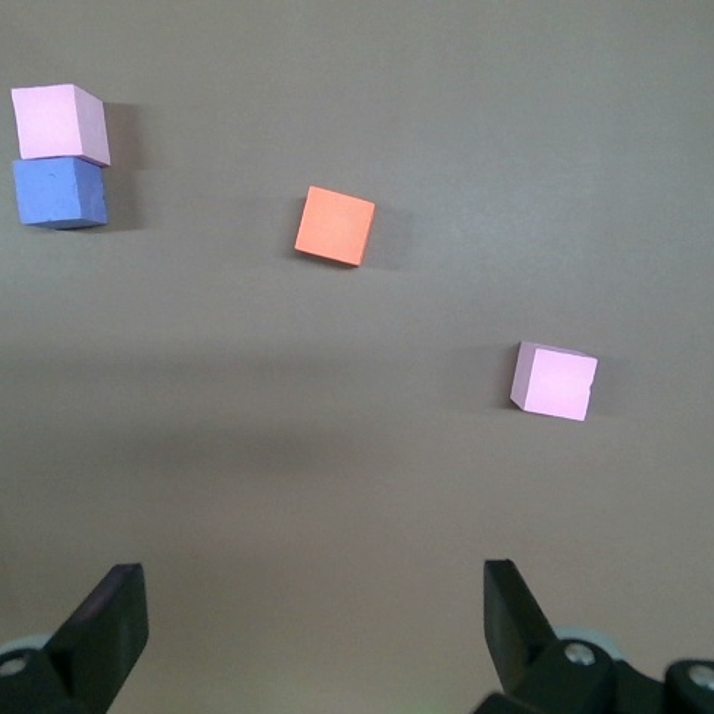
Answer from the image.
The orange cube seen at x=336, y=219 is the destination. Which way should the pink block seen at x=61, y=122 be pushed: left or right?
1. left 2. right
2
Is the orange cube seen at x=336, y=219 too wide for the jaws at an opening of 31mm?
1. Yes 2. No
1
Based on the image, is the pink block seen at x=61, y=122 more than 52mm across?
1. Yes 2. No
1
